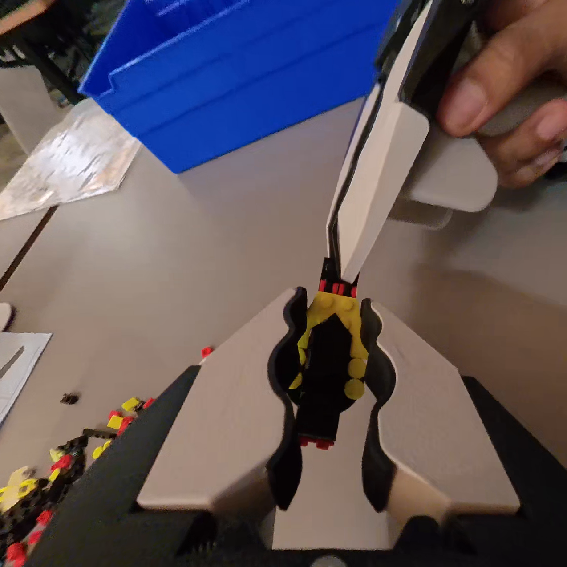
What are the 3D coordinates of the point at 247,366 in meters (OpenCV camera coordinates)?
(-0.009, 0.023, 0.095)

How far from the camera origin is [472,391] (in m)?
0.08

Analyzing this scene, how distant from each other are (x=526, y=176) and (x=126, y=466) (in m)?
0.21

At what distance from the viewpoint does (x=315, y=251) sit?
273mm

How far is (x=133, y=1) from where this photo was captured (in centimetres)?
47.7

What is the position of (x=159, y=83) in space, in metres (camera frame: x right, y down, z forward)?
(-0.099, -0.164, 0.355)

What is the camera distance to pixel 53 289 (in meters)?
0.42

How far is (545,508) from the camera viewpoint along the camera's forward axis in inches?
2.03

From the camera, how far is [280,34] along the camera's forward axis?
31.8cm

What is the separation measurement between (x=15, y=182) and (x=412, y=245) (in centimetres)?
67.6

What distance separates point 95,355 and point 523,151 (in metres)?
0.34

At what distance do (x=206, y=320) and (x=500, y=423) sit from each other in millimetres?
241

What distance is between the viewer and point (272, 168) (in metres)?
0.36

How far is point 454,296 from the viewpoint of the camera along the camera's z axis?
199 millimetres

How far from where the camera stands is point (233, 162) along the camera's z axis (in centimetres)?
40.0

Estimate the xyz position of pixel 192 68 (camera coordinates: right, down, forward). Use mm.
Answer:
(-70, -173, 343)
